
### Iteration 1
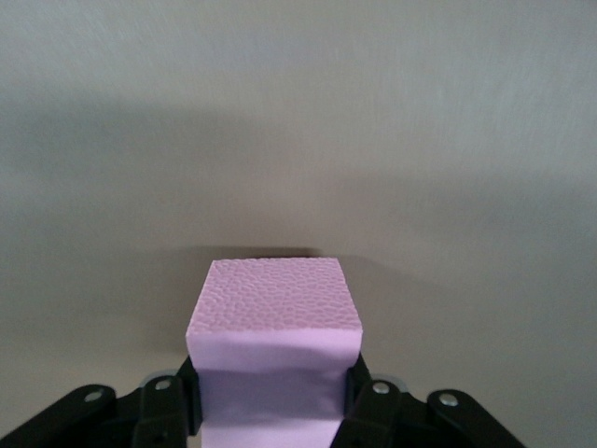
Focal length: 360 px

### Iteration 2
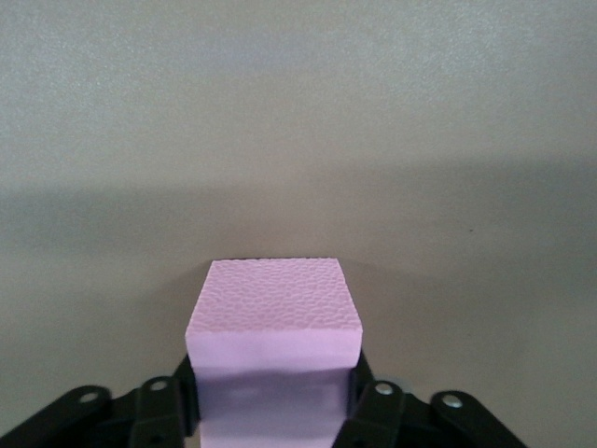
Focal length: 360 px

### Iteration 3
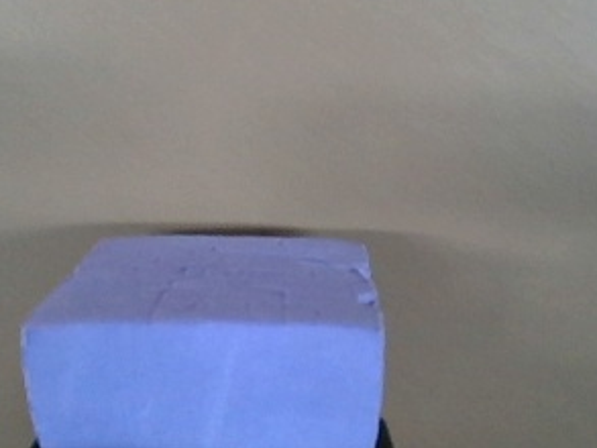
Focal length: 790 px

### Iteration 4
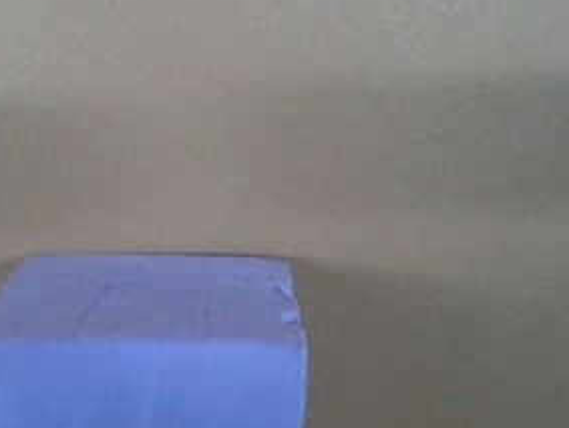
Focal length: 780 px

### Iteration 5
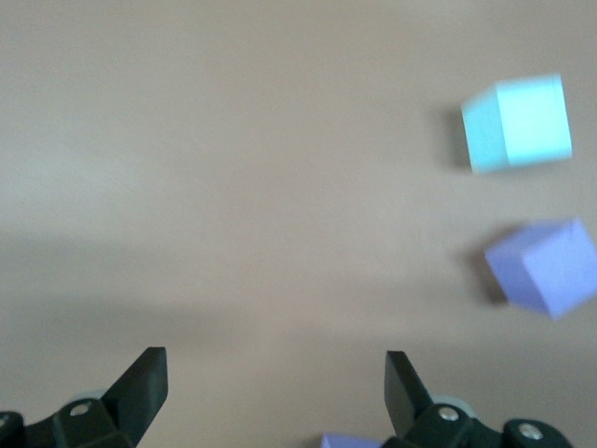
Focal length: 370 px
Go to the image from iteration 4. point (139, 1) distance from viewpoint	0.163 meters
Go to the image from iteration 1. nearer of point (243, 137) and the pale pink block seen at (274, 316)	the pale pink block seen at (274, 316)
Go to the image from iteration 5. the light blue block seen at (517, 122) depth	0.305 meters
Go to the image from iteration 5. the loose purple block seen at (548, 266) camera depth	0.303 meters
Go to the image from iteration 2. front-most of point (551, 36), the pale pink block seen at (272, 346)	the pale pink block seen at (272, 346)
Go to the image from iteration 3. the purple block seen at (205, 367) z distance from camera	0.122 meters
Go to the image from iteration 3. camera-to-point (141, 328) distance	0.121 meters
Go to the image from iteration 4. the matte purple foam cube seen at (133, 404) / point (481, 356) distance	0.103 meters
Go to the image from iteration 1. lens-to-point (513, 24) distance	0.156 meters
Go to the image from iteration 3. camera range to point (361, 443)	0.127 meters
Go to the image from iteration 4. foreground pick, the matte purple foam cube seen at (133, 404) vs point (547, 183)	the matte purple foam cube seen at (133, 404)
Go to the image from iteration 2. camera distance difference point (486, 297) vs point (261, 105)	0.027 meters
